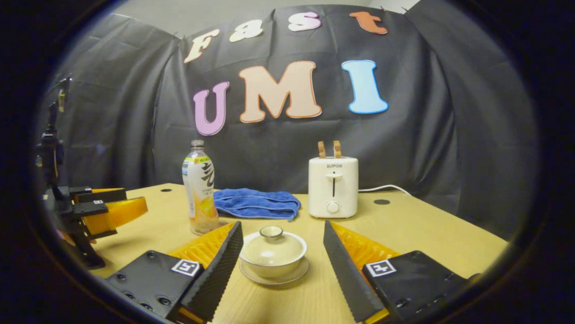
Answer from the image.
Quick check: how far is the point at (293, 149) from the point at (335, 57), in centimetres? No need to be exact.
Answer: Best guess: 56 centimetres.
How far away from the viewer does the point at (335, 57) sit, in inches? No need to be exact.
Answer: Depth: 26 inches.
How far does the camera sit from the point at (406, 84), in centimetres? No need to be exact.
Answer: The point at (406, 84) sits about 53 centimetres away.
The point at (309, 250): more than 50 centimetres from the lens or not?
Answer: nope
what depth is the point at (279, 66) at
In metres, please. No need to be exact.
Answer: Approximately 0.72 metres.
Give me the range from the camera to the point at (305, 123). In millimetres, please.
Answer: 708 millimetres, roughly.
